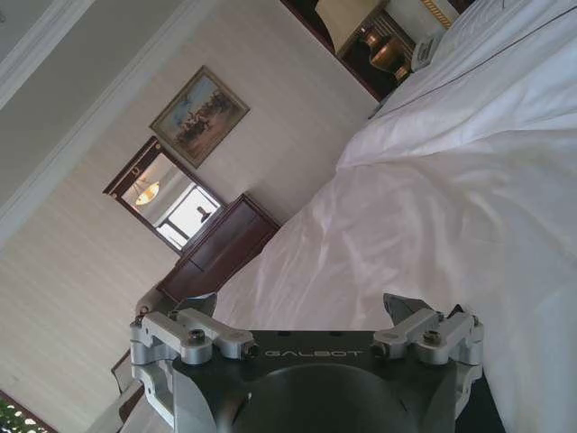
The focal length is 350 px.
Which lies at the greater depth: the surface at (467, 104) or the surface at (326, 96)?
Answer: The surface at (326, 96)
Please report the distance between the lens and the surface at (50, 305). (Unit: metres)
Answer: 3.58 m
Where along the depth axis is the surface at (94, 194), counting from the camera, in metres?
Answer: 3.49 m
What depth would a depth sensor at the camera report for the surface at (55, 116), in metres?
Answer: 2.97 m
What distance is the surface at (107, 370) from the camera at, in metres?
Answer: 3.69 m
camera to the surface at (116, 214) distance pls
(Unit: metres)
Answer: 3.52 m
I'd like to know the distance between the surface at (107, 370) and the surface at (55, 116). (Unit: metres)
Answer: 2.56 m
